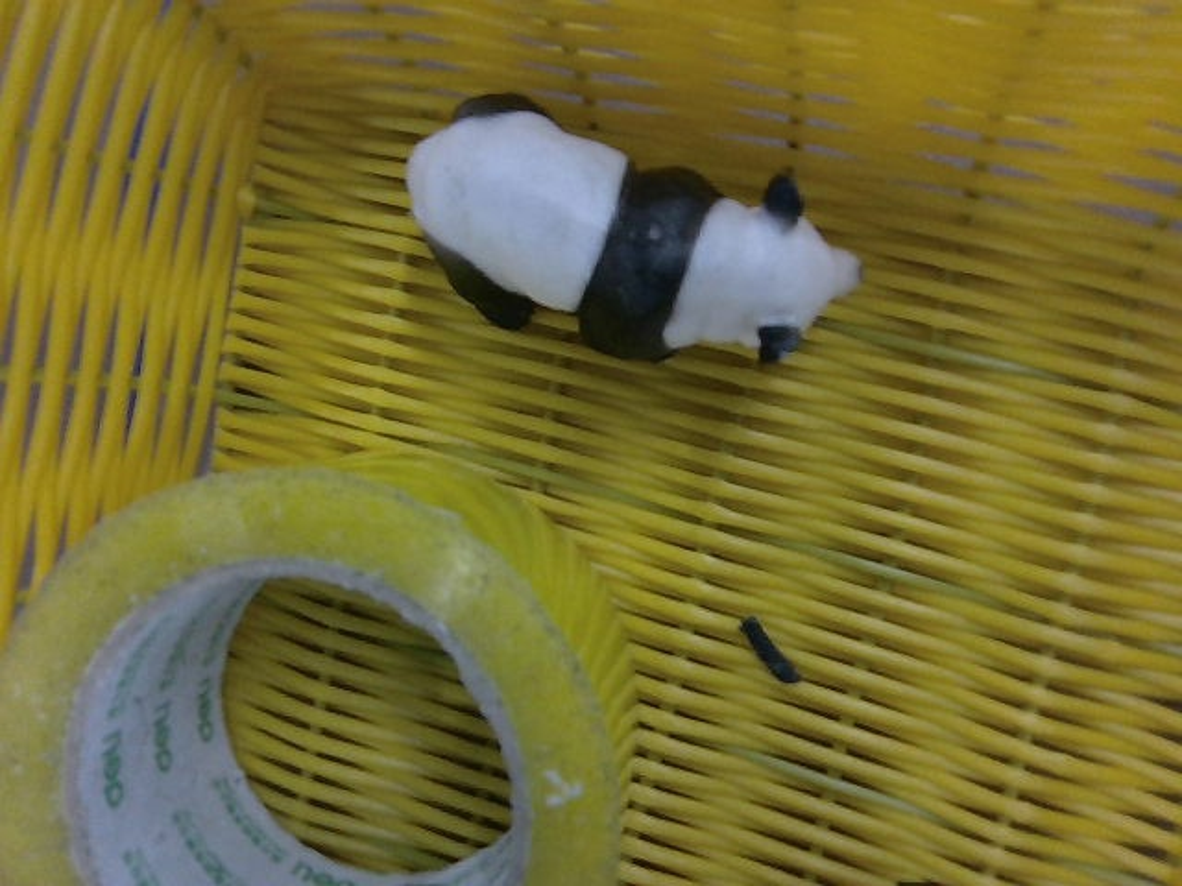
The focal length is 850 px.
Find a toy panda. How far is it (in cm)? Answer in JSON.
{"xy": [536, 213], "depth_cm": 14.2}
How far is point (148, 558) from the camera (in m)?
0.147
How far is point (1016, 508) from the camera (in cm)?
17.4
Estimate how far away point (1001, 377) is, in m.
0.174
